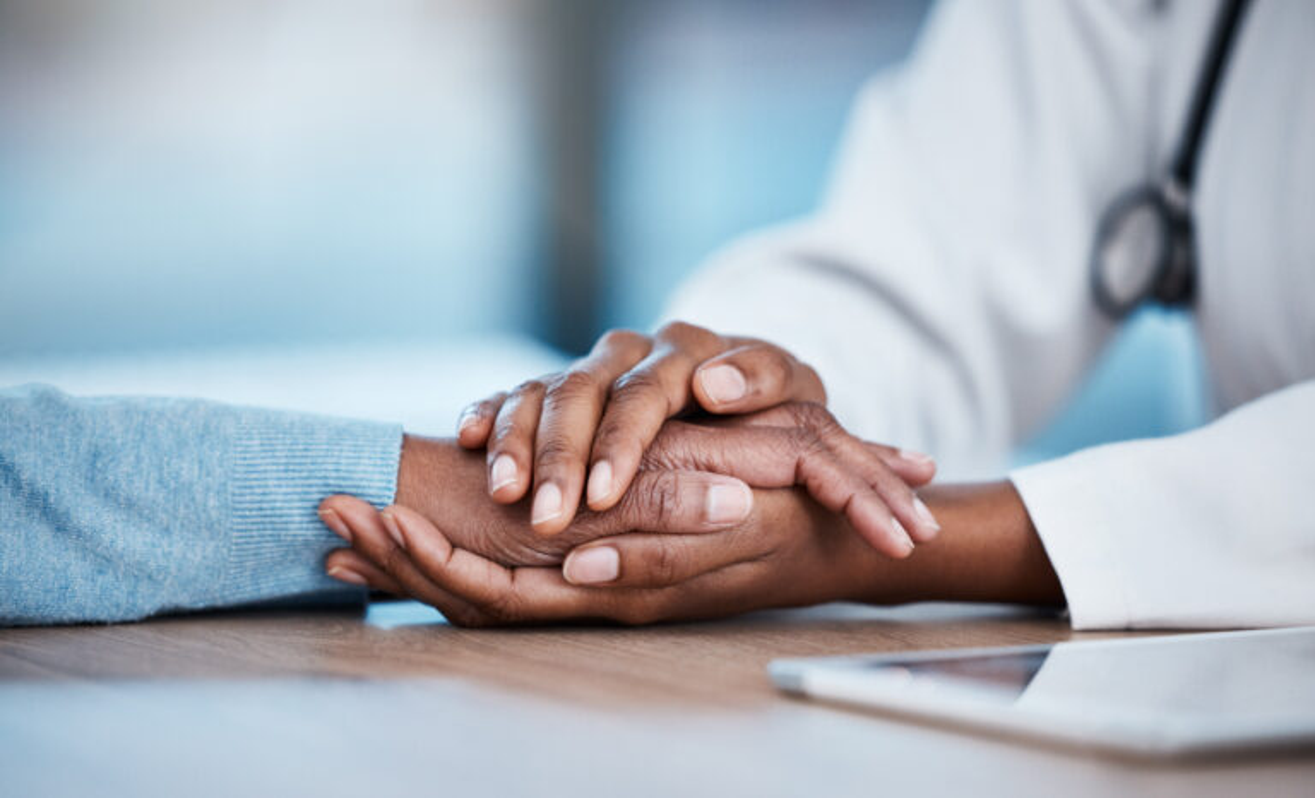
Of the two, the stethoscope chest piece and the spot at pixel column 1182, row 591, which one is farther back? stethoscope chest piece
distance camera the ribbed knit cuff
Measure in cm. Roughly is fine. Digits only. 67
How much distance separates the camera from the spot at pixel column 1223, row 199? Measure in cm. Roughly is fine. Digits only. 97
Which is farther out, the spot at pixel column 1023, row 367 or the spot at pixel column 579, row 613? spot at pixel column 1023, row 367
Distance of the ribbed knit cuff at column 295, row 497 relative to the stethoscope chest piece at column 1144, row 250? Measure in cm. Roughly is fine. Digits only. 56
